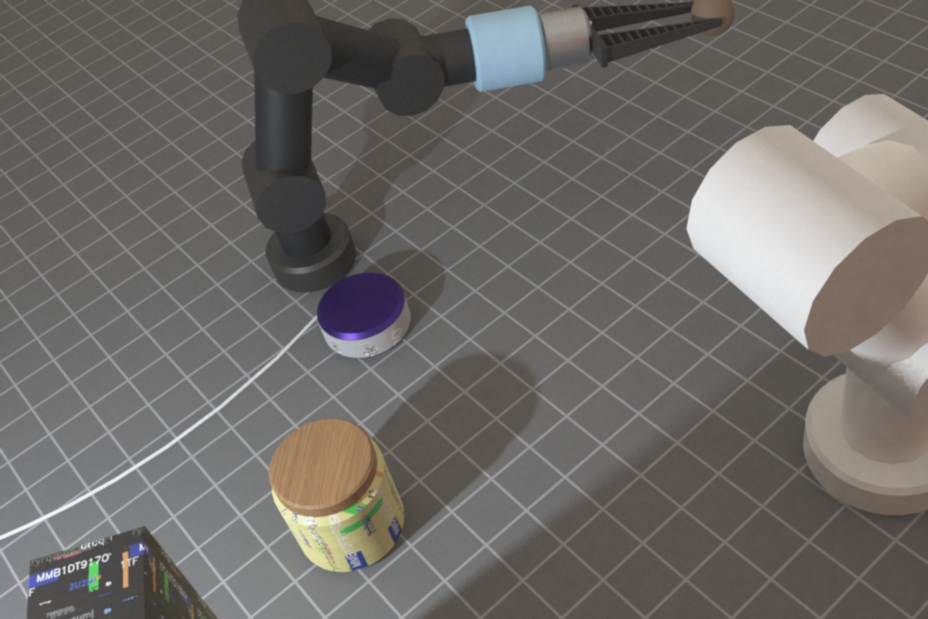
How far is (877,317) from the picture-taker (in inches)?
22.16

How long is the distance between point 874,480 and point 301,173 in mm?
547

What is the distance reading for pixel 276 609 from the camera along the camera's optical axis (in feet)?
2.663

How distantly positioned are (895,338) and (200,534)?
567 millimetres

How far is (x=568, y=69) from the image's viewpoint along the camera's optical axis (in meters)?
1.214

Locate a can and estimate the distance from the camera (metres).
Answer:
[364,314], 0.959 metres

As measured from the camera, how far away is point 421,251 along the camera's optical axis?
41.43 inches

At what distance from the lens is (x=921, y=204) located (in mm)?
627

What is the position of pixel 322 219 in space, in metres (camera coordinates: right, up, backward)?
(-0.139, 0.088, -1.017)

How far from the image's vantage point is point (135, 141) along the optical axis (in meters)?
1.273

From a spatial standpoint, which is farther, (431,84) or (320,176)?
(320,176)

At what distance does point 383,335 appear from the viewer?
0.950 meters

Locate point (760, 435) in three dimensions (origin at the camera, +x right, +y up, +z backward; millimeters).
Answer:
(240, -102, -838)

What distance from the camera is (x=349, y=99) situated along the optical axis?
49.27 inches

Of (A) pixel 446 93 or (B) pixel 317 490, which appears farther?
(A) pixel 446 93

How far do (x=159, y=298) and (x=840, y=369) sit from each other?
2.187 feet

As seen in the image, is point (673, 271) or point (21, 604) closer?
point (21, 604)

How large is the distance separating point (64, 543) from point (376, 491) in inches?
12.08
